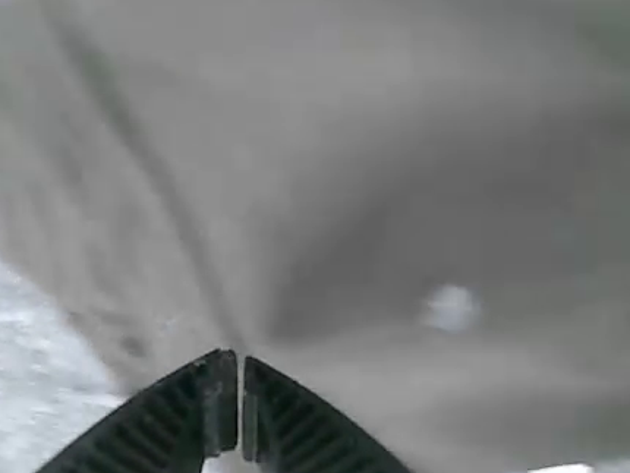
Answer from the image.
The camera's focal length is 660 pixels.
| larger camera distance pixel (145, 299) or pixel (72, 31) | pixel (145, 299) |
| pixel (430, 30) camera depth | 140 millimeters |
| depth at pixel (435, 281) | 163 millimeters |
